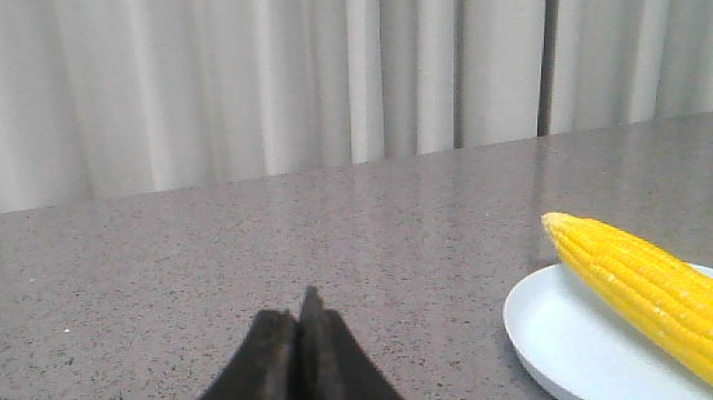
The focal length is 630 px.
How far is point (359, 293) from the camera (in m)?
0.48
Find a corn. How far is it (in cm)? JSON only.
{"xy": [642, 290], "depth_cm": 38.2}
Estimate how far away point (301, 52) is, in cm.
73.2
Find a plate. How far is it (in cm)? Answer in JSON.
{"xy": [584, 358], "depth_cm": 38.8}
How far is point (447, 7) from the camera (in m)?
0.74
